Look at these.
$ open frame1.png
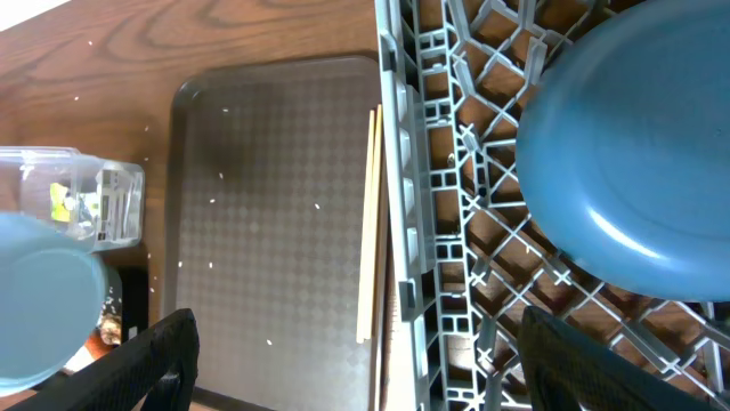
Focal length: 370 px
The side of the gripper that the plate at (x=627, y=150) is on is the right.
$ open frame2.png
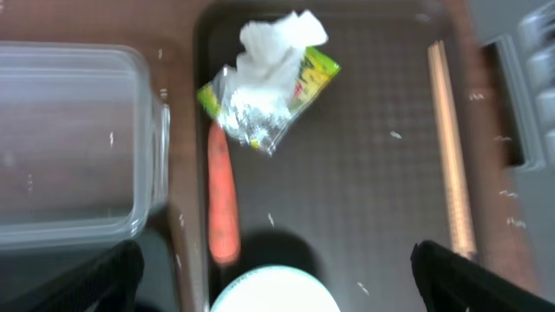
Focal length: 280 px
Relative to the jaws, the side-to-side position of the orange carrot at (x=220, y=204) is 5.5 cm left.
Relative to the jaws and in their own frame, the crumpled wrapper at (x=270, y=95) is 0.9 cm left, 0.3 cm up and 20.7 cm forward.
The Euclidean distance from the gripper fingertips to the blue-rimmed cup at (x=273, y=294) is 18.3 cm.
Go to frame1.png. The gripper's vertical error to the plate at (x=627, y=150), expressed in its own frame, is 1.1 cm up.
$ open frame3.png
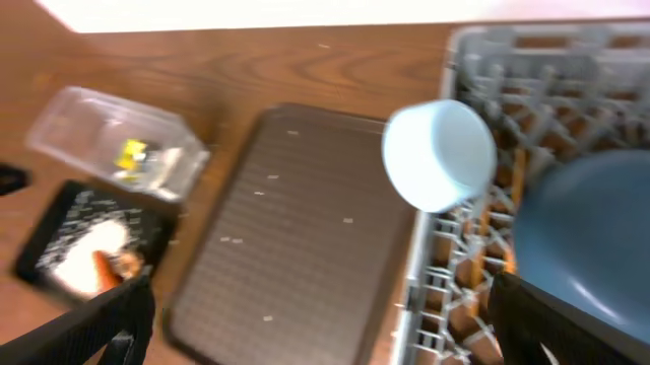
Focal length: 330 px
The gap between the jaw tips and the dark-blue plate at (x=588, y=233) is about 29.6 cm.
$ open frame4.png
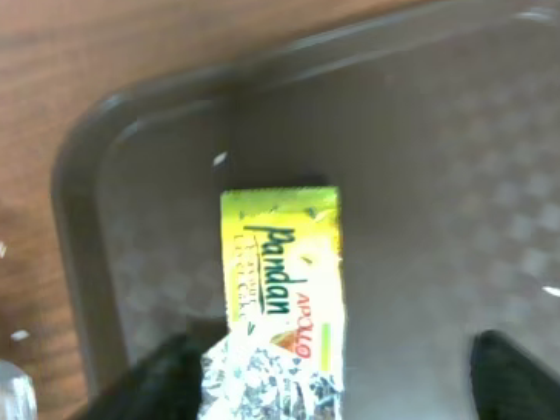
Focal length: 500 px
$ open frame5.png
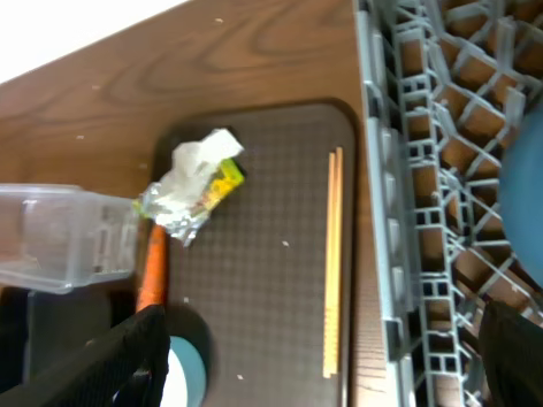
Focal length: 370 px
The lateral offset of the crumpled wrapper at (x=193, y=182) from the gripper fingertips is 17.2 cm left.
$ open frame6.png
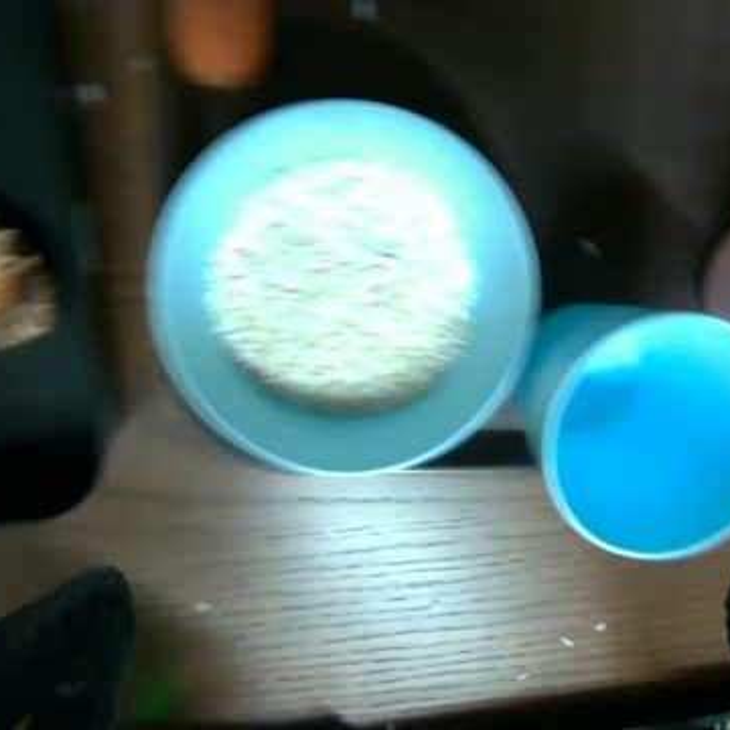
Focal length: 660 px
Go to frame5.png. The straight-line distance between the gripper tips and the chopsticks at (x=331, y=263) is 31.0 cm.
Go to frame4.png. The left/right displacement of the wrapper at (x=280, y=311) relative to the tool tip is 2.4 cm left.
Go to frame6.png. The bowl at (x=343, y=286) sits 16.4 cm from the gripper's fingertips.
